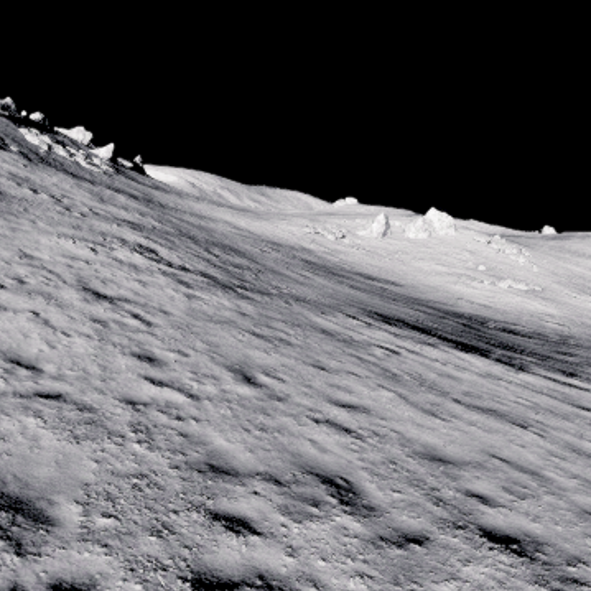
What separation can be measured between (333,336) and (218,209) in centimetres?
3733

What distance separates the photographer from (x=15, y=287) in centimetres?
1286

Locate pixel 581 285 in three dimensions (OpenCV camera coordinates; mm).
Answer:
(26132, -563, 50114)

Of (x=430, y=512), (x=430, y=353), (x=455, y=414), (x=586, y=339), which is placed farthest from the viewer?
(x=586, y=339)

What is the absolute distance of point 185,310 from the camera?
14552 millimetres

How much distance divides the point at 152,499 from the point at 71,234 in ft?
55.1

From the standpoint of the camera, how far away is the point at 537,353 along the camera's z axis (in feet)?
74.8

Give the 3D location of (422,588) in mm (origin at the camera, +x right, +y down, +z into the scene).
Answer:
(1396, 3248, 5565)

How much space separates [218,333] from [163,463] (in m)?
6.49

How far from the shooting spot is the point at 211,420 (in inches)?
332

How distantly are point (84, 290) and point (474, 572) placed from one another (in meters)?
11.6

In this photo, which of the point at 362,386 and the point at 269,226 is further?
the point at 269,226

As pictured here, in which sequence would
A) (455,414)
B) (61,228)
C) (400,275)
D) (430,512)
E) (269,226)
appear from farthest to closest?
(269,226), (400,275), (61,228), (455,414), (430,512)

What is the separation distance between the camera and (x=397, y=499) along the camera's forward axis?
734cm

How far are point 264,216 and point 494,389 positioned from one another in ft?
135

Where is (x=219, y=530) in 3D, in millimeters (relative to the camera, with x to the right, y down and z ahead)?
(-871, 2717, 5744)

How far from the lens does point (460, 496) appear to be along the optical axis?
7.88 metres

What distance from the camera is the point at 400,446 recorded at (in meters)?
9.15

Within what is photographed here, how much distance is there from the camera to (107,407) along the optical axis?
805 centimetres

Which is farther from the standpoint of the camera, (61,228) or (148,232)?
(148,232)

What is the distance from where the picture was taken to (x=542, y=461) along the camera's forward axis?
395 inches

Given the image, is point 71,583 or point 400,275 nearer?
point 71,583

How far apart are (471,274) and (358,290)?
21345 mm
